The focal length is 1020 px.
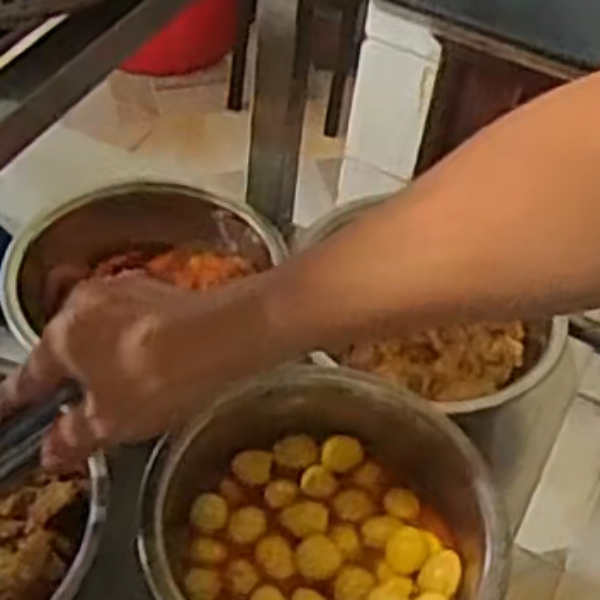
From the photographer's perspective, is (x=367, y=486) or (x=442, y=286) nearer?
(x=442, y=286)

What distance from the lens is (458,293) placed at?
1.422 ft

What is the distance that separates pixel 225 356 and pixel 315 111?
1.527 meters

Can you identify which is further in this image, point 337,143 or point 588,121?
point 337,143

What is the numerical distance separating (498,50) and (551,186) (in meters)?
1.051

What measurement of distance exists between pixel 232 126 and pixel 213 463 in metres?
1.462

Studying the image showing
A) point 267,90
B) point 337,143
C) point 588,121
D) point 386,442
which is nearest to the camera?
point 588,121

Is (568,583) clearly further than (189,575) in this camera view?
Yes

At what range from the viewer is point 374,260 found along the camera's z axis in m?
0.435

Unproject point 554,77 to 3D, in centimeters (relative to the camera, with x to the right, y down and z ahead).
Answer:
(34.7, -30.5, 139.4)

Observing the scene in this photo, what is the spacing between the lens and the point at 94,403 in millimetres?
475

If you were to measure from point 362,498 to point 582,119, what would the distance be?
300 mm

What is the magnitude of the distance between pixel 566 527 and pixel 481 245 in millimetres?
1133

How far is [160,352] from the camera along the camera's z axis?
0.467m

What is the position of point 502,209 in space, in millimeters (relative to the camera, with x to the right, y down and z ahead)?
(80, -36, 408)

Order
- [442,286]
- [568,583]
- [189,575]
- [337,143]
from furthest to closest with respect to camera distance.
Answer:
[337,143], [568,583], [189,575], [442,286]

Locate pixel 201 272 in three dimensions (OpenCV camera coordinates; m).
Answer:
(-0.071, -0.020, 0.732)

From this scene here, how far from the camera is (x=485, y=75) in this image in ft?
4.738

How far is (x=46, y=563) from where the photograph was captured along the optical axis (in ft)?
1.938

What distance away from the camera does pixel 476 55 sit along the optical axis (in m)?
1.428

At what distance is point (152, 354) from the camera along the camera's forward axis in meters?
0.467

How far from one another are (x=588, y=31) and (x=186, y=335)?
1.182 m

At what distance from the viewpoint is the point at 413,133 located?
5.159 feet
